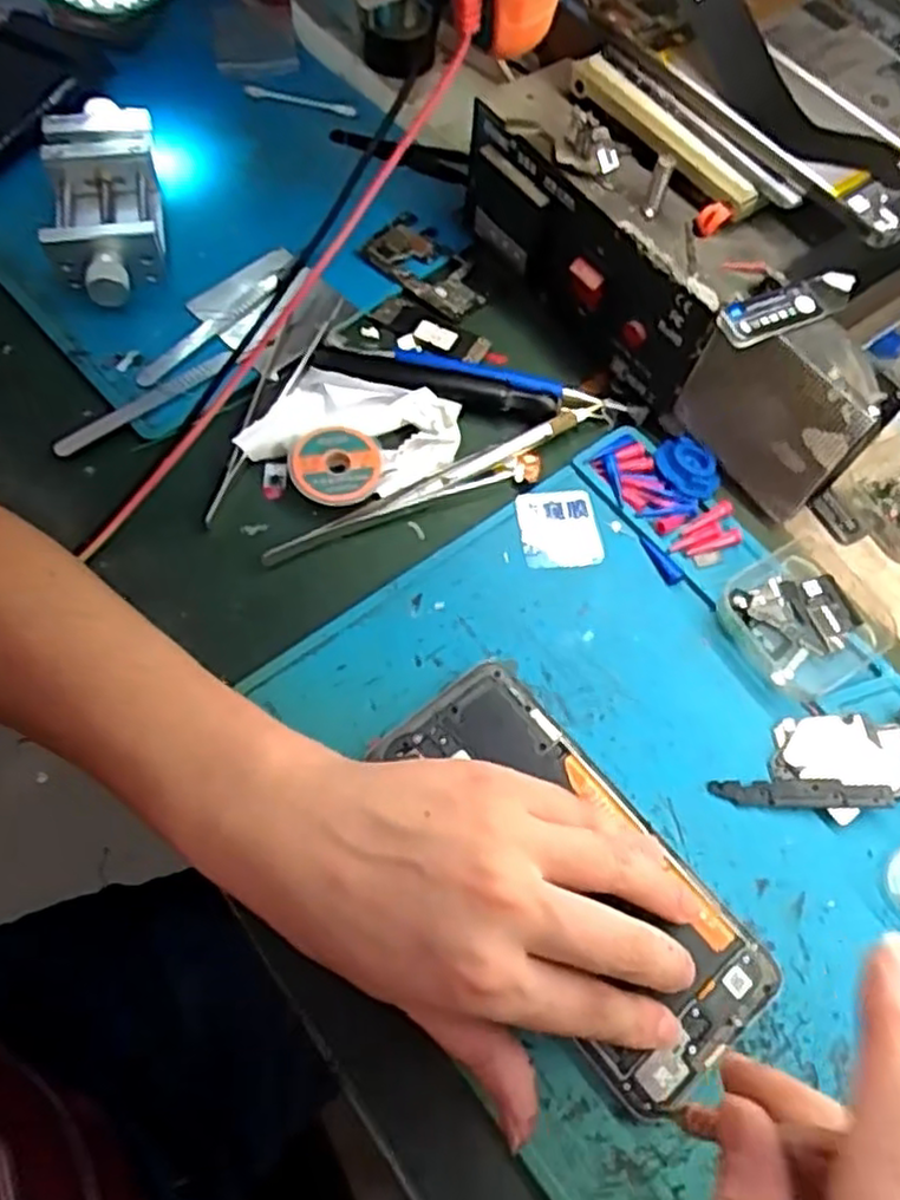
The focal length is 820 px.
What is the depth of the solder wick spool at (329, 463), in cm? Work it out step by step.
Endpoints: (286, 467), (382, 467)
Actual size ≈ 4.6 cm
Size in the image = 382 - 286 = 96 px
Distance = focal length * actual size / size in the image = 820 * 4.6 / 96 = 39.3 cm
